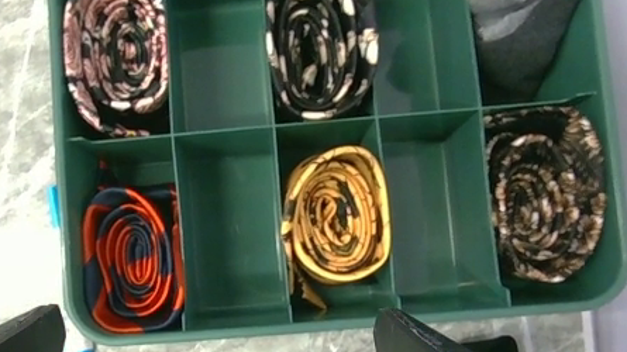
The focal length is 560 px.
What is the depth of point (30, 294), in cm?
39.2
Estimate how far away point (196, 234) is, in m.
0.380
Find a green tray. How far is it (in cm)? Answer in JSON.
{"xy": [228, 152], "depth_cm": 37.2}
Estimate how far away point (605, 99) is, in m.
0.296
